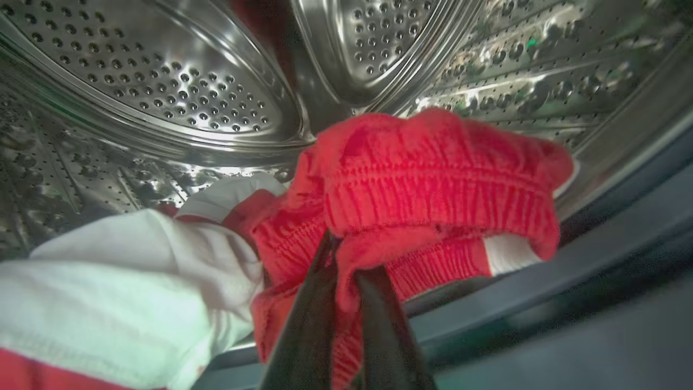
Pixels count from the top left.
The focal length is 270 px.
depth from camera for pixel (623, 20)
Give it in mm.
168 mm.
